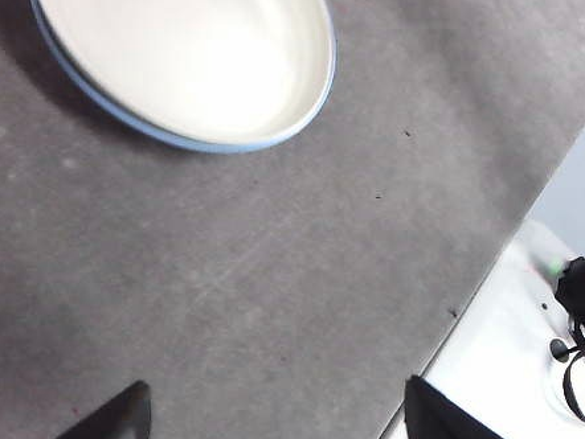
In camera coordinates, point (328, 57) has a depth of 458 millimetres.
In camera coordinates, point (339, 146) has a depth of 483 millimetres.
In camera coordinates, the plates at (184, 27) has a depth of 433 millimetres.
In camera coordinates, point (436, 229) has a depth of 491 millimetres.
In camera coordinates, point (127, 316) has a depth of 345 millimetres.
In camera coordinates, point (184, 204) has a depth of 395 millimetres.
